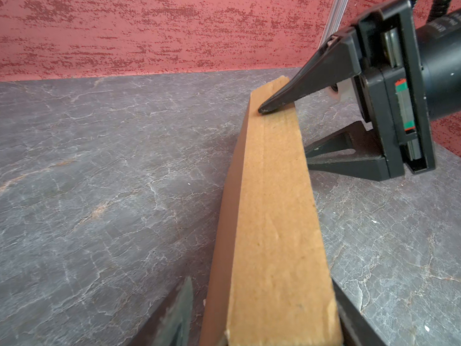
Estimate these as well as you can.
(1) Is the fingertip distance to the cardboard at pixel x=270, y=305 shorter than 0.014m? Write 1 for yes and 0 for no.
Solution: 0
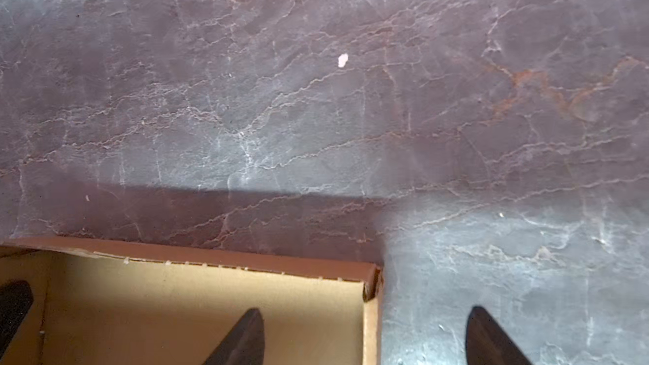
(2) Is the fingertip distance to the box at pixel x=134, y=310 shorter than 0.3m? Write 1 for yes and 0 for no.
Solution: 1
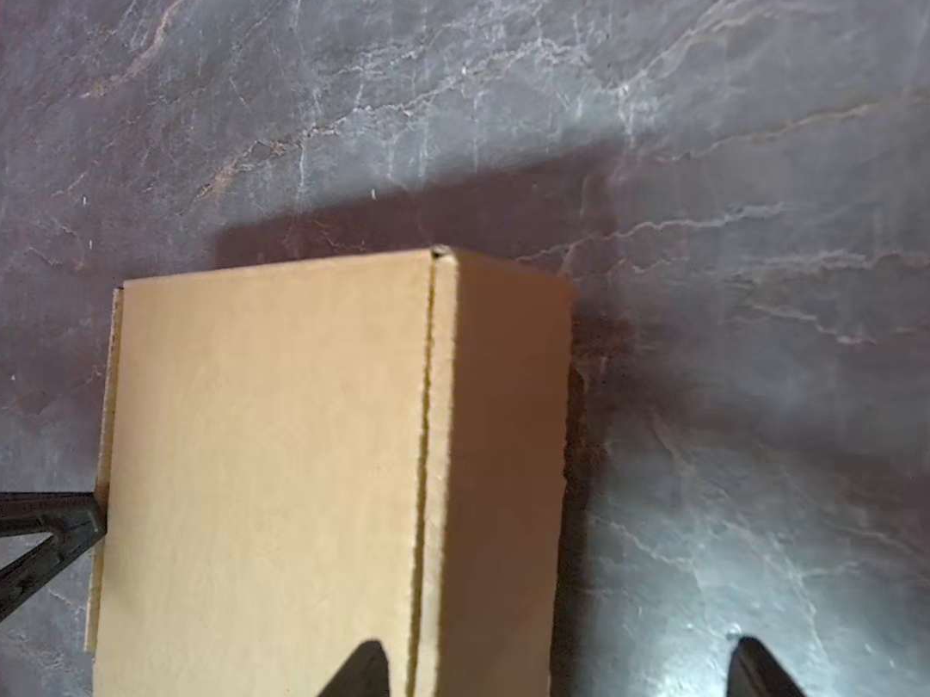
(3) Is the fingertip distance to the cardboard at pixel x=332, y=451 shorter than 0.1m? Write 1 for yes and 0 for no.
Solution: 1
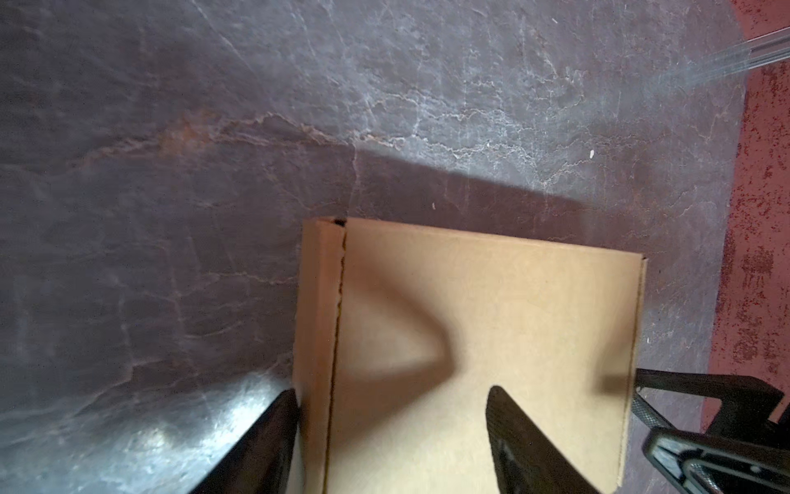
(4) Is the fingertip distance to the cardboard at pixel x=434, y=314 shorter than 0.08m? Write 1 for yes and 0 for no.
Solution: 1
